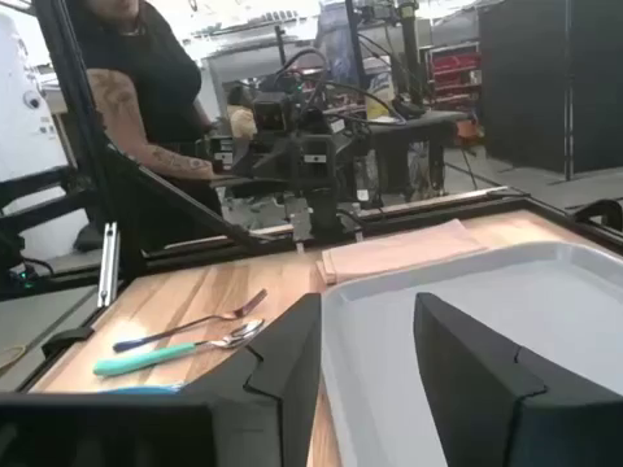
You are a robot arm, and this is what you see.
What's the camera's distance to the spot at <578, 33>, in meters? Digits only.

3.46

What's the camera depth reading for the spot at <540, 332>, in meters? Digits only.

0.41

I want the one farther from the camera, the spot at <301, 238> or the spot at <22, 117>.

spot at <22, 117>

